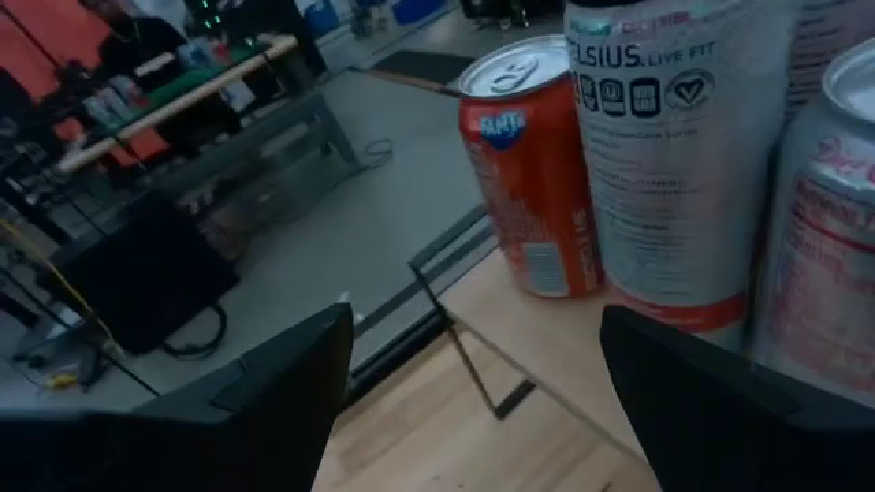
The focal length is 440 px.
* **the white can at (x=837, y=22) left or right of hand:** Right
* **the silver can at (x=815, y=316) forward offset from the jaw tips along the gripper's axis:** 0.5 inches
* **tool-frame up/down offset to the white can at (x=837, y=22):** 2.9 inches up
* **lateral correction for the silver can at (x=815, y=316):** Right
* **forward end effector travel left to the white can at (x=837, y=22):** 2.1 inches
